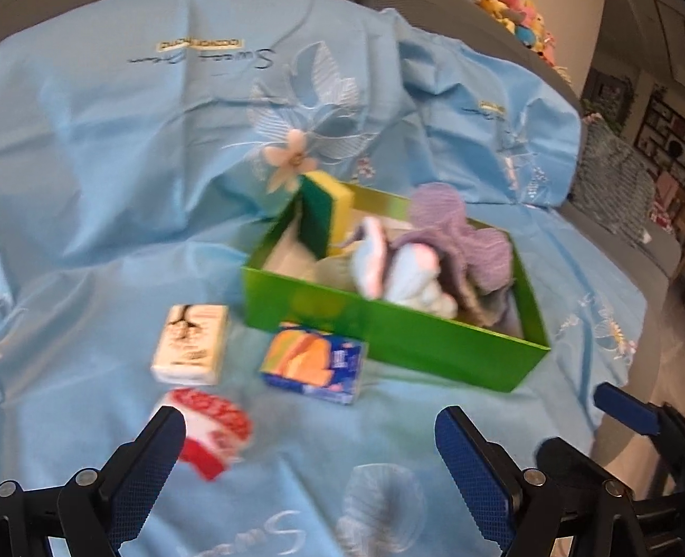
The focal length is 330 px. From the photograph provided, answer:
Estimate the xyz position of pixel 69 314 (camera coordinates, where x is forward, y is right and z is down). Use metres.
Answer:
(0.244, -0.277, 0.028)

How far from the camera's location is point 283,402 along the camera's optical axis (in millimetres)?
238

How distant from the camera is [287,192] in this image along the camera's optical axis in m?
0.420

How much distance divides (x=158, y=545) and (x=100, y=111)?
1.335ft

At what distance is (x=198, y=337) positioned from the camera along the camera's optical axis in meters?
0.245

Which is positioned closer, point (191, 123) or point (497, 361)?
point (497, 361)

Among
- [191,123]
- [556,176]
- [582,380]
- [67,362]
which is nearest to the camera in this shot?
[67,362]

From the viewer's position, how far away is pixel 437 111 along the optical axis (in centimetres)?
52.7

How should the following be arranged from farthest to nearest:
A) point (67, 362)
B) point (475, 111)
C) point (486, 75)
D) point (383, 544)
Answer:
1. point (486, 75)
2. point (475, 111)
3. point (67, 362)
4. point (383, 544)

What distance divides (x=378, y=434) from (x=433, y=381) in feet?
0.247

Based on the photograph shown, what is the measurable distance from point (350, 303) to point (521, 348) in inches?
5.87

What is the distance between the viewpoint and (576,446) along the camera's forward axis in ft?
0.865

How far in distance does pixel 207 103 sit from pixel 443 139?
0.426m

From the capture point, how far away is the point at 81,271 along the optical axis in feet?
0.983

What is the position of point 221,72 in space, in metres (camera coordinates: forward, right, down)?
(0.304, -0.131, -0.245)

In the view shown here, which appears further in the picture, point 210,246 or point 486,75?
point 486,75

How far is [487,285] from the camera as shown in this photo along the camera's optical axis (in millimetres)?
283

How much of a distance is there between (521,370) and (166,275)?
0.370 m

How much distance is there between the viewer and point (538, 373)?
311mm

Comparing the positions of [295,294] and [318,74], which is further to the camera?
[318,74]

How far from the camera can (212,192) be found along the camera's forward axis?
1.153 feet

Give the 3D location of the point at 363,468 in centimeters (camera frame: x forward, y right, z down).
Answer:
(20.6, 1.8, 13.6)

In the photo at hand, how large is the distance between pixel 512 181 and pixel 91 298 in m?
0.815
